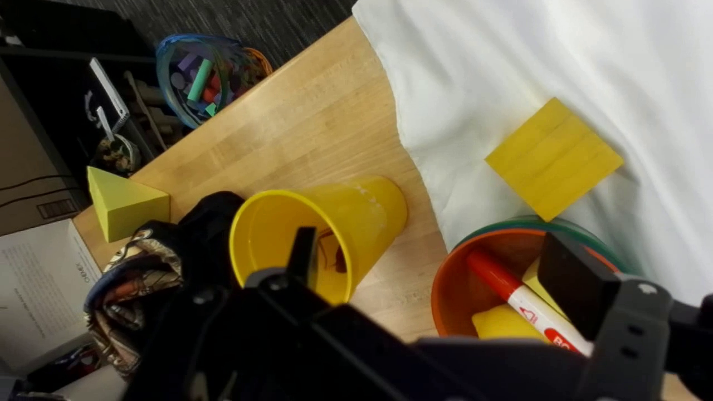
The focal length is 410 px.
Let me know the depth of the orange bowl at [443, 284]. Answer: ~27.0 centimeters
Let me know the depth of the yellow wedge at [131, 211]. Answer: ~42.0 centimeters
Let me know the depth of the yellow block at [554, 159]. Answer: ~22.5 centimeters
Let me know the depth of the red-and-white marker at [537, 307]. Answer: ~24.3 centimeters
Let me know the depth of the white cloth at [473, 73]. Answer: ~27.8 centimeters
